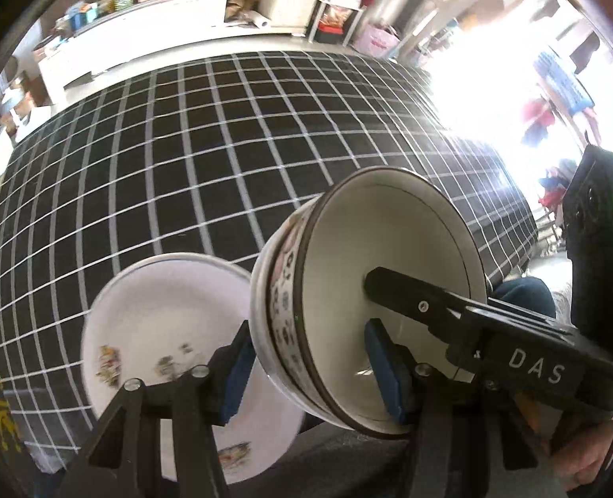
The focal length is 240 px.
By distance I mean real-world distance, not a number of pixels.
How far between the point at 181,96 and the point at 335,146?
0.230m

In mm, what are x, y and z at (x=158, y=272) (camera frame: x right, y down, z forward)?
(-113, 17, 161)

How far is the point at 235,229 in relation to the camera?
0.708 feet

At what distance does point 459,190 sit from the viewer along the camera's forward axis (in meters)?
0.333

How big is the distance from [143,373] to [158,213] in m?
0.144

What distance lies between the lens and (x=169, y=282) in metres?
0.162

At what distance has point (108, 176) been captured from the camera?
0.198 metres

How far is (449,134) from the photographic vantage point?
39.7cm

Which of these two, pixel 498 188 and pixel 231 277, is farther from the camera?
pixel 498 188

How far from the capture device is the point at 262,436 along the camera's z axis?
0.483 feet

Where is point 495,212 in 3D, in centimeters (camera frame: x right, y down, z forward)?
(35.0, -7.1, 35.1)

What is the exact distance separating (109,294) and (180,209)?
10.4 cm

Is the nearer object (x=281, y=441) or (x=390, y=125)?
(x=281, y=441)

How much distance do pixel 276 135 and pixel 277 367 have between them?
259 mm

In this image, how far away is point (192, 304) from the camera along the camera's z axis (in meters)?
0.165

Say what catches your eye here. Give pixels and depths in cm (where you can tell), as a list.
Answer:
- stacked bowls [340, 277]
- checked worktop [187, 151]: 23.2 cm
- white plate [168, 310]: 16.2 cm

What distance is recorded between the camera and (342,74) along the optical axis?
370 millimetres

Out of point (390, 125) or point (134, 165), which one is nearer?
point (134, 165)
